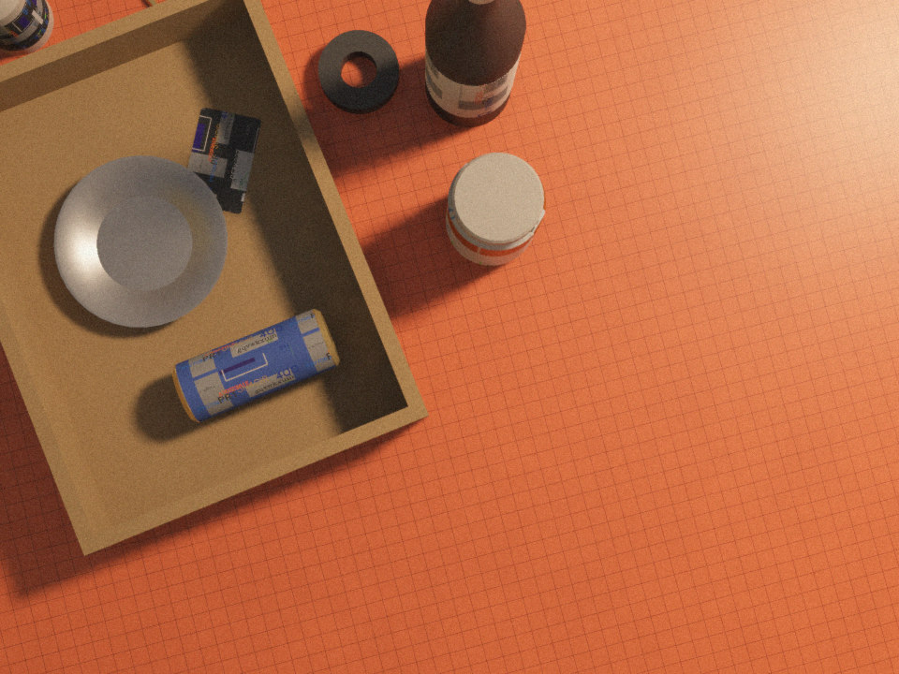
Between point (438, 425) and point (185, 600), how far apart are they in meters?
0.264

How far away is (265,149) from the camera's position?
121.9 centimetres

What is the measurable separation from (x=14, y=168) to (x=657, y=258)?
22.35 inches

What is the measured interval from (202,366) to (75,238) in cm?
16.6

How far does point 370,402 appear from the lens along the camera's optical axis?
120.6cm

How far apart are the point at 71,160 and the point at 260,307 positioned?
0.210 metres

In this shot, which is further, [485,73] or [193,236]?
[193,236]

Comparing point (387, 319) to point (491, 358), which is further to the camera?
point (491, 358)

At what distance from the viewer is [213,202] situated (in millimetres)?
1197

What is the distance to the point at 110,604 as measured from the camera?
3.917 feet

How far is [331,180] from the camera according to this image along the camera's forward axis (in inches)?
45.09

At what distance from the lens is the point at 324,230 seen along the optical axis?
1.215 meters

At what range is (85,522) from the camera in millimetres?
1124

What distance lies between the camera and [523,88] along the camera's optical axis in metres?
1.229

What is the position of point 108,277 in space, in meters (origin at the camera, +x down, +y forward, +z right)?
(-0.051, 1.204, -0.295)

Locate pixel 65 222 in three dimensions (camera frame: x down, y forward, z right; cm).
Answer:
(-9.8, 119.5, -33.0)

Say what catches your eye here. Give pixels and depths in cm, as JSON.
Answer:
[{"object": "jar", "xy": [494, 208], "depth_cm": 109.0}, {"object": "can", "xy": [255, 365], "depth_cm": 115.3}]

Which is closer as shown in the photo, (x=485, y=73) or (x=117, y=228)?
(x=485, y=73)
